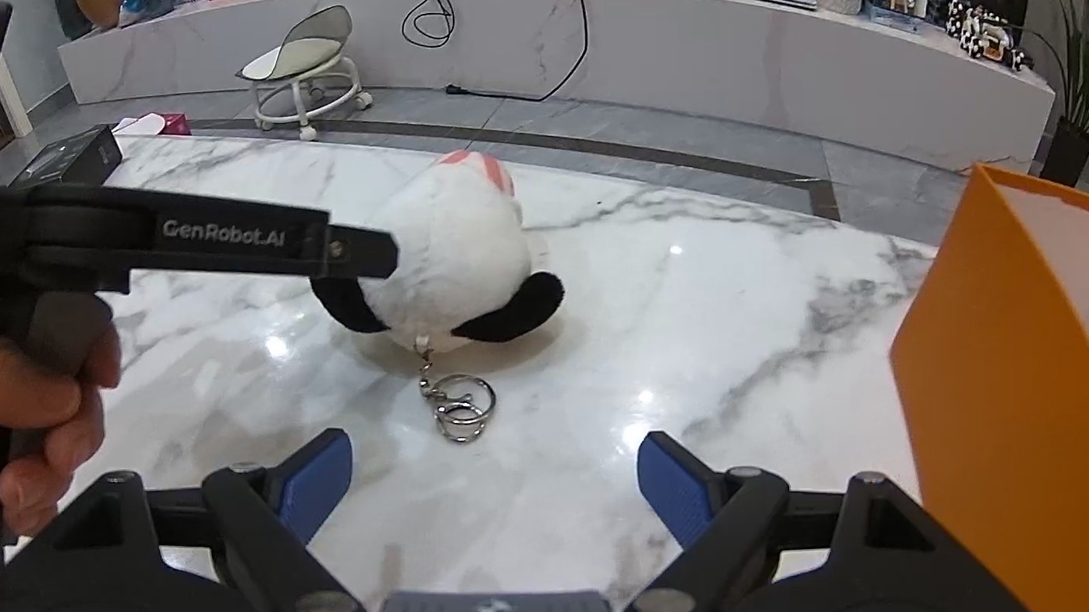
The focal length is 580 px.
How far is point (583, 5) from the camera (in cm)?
117.0
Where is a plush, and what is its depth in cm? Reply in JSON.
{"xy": [466, 283], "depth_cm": 24.3}
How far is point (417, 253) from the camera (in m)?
0.241
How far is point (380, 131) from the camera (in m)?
1.329
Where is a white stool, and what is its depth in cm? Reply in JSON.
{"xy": [312, 58], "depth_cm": 125.8}
